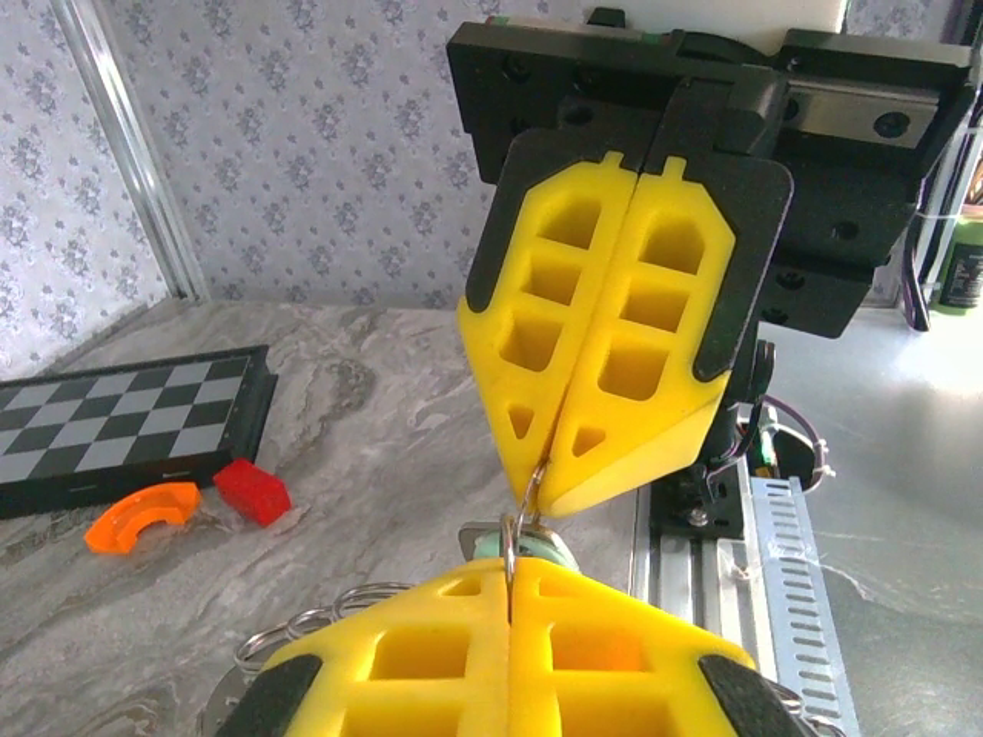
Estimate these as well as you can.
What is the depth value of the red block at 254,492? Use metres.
I'd estimate 0.492 m.
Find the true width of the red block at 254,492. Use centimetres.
Something like 4.0 cm.
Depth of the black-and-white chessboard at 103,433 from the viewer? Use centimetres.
55.4 cm or so.
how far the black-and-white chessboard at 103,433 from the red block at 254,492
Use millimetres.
182 mm
